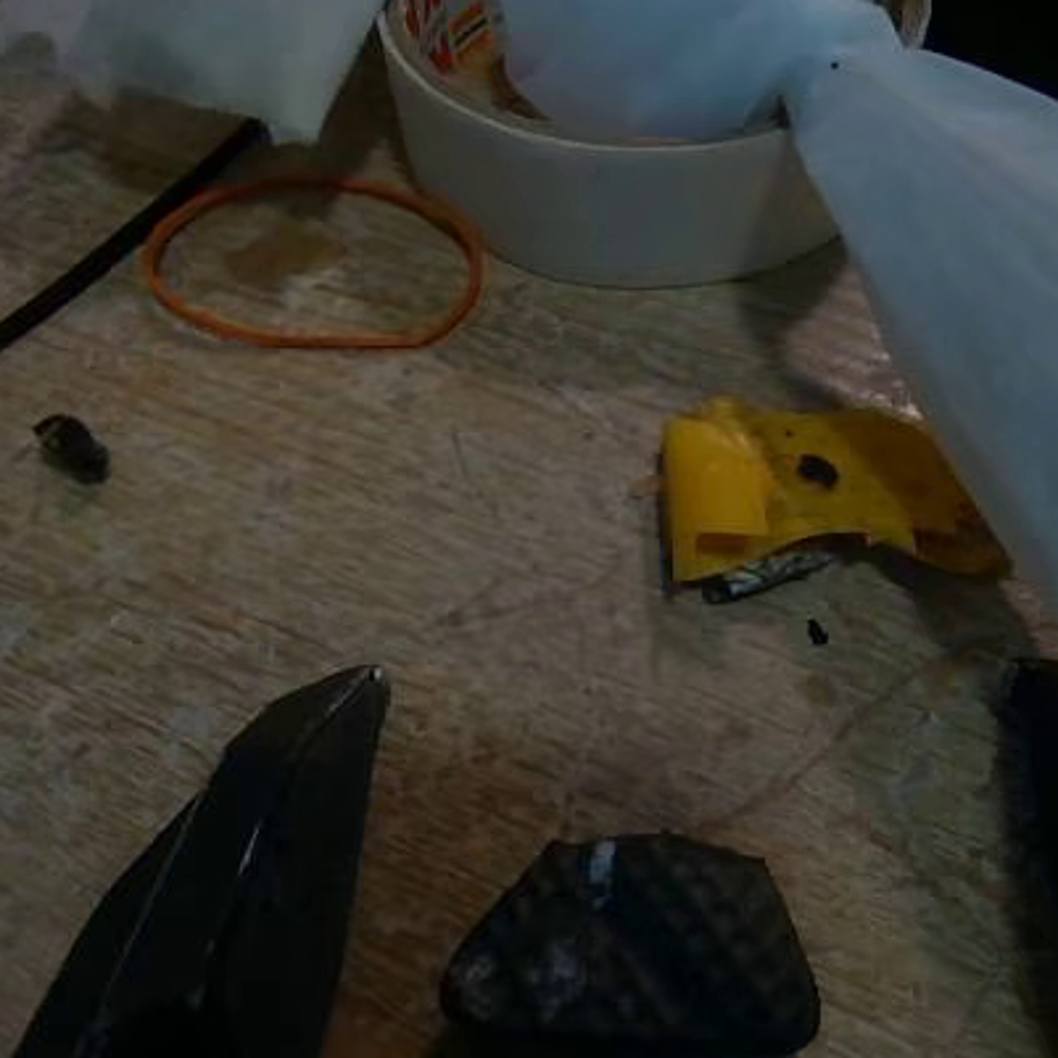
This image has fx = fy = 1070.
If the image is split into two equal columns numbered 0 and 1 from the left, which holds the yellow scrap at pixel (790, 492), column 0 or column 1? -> Column 1.
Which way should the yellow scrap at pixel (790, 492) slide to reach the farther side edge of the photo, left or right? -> Left.
